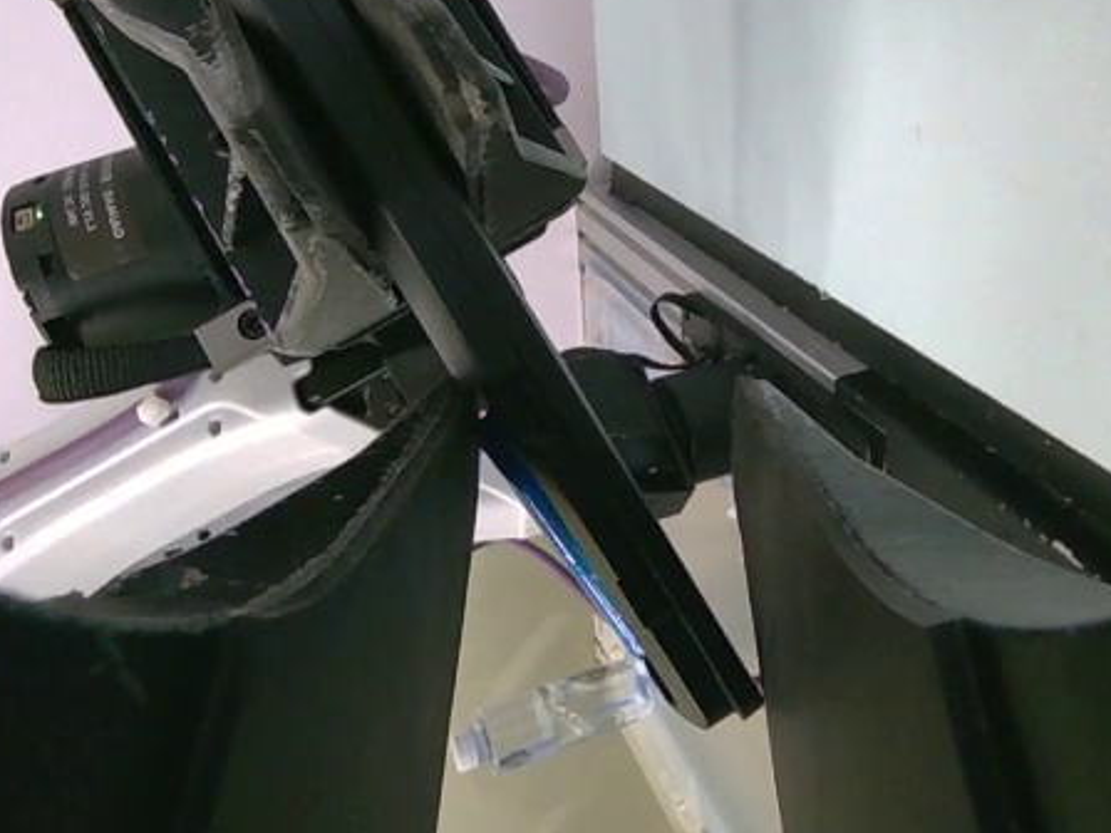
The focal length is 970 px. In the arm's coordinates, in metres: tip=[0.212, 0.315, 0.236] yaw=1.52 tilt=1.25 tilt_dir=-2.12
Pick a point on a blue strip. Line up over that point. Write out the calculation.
Blue strip: at (546, 524)
Where the gripper would land: right of the picture
Error right in the picture ≈ 0.015 m, ignoring height (the point only appears left of the landing spot because of the viewpoint)
Error up in the picture ≈ -0.009 m
Picture right, in the arm's axes = (cos(yaw), sin(yaw)) = (cos(1.52), sin(1.52)) = (0.051, 0.999)
Picture up, in the arm's axes = (-sin(yaw), cos(yaw)) = (-0.999, 0.051)
Move = error right * picture right + error up * picture up = 0.015 * (0.051, 0.999) + (-0.009) * (-0.999, 0.051) = (0.010, 0.015) m
New position = tip + move = (0.212, 0.315) + (0.010, 0.015) = (0.222, 0.330) m
Length of the move = sqrt(0.010^2 + 0.015^2) = 0.018 m
Lined up before moving (within 0.02 m)? 0.018 < 0.02, so yes
